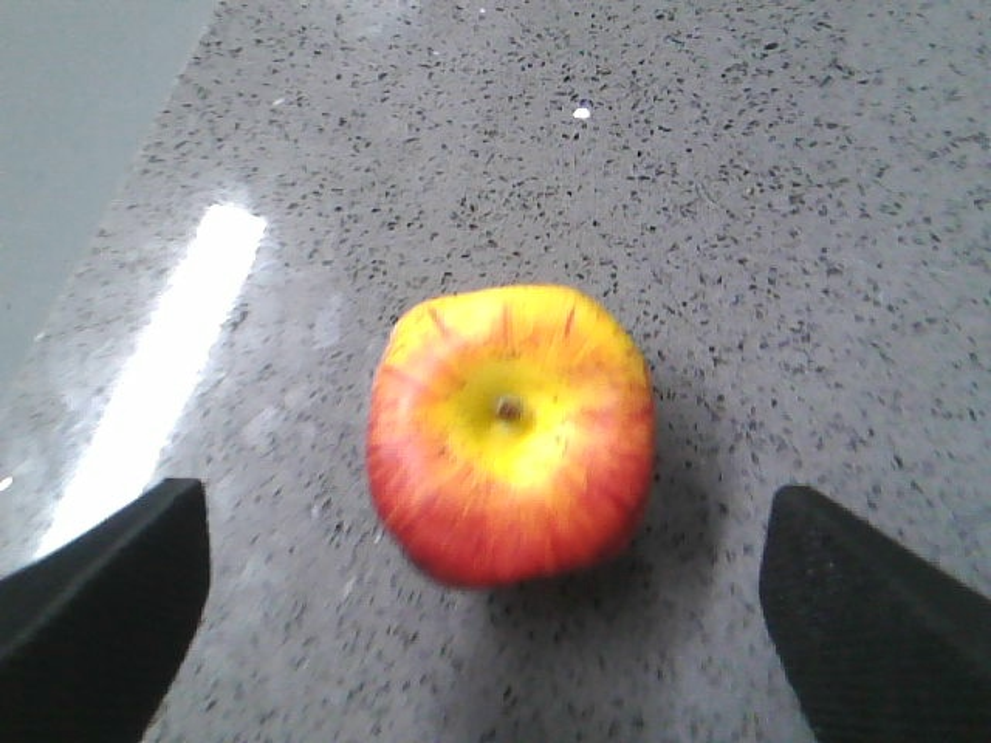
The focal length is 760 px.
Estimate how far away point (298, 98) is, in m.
0.253
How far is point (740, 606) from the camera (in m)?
0.211
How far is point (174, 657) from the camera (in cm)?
10.5
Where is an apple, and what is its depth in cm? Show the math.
Pixel: (511, 441)
Edges: (509, 287), (509, 582)
Span in pixels = 582 − 287 = 295 px
True span ≈ 6.3 cm
Distance from the camera = focal length × true span ÷ span in pixels = 760 × 6.3 ÷ 295 = 16.2 cm
